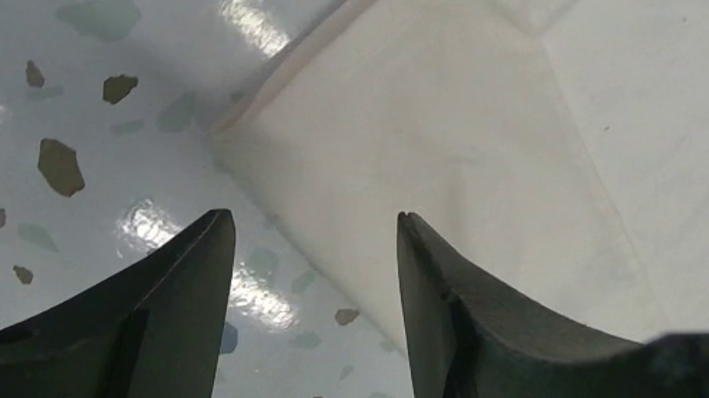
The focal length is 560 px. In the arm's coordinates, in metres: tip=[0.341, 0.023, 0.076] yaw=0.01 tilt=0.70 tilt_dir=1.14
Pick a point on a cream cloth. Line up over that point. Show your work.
Cream cloth: at (558, 84)
Where the gripper would land: (260, 159)
Gap right in the image ≈ 0.138 m
Gap up in the image ≈ 0.023 m
Image right, in the arm's axes = (cos(yaw), sin(yaw)) = (cos(0.01), sin(0.01)) = (1.000, 0.010)
Image up, in the arm's axes = (-sin(yaw), cos(yaw)) = (-0.010, 1.000)
Move = gap right × image right + gap up × image up = 0.138 × (1.000, 0.010) + 0.023 × (-0.010, 1.000) = (0.138, 0.024) m
New position = tip + move = (0.341, 0.023) + (0.138, 0.024) = (0.479, 0.047) m
Length of the move = √(0.138² + 0.024²) = 0.140 m
Lined up before moving (within 0.02 m)? 0.140 ≥ 0.02, so no
